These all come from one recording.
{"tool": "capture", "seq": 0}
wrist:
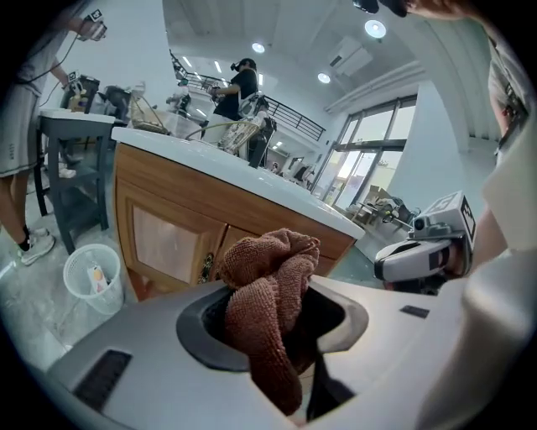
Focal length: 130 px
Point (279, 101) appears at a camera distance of 4.06m.
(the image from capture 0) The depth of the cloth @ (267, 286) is 0.07m.
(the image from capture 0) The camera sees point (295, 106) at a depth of 4.14m.
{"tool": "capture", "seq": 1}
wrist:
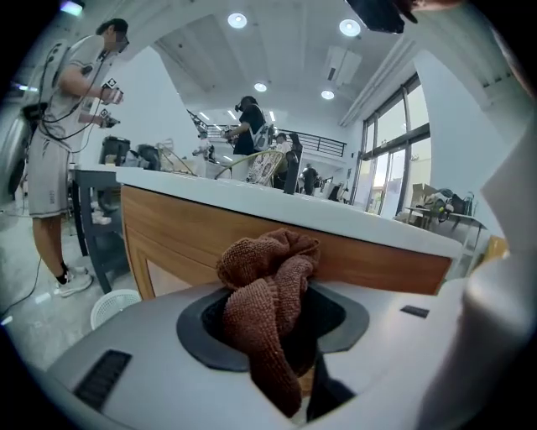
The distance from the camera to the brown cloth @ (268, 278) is 0.08m.
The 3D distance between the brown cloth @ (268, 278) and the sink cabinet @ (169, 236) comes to 0.13m.
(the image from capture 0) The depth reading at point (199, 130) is 0.58m.
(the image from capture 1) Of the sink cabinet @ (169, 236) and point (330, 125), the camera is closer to the sink cabinet @ (169, 236).
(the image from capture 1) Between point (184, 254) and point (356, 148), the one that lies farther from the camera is point (356, 148).
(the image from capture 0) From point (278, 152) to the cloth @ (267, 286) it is 5.43m.
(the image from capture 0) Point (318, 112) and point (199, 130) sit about 5.77m from each other.
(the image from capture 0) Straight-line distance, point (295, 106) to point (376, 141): 3.41m.
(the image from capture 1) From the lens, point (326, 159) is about 4.66m away.
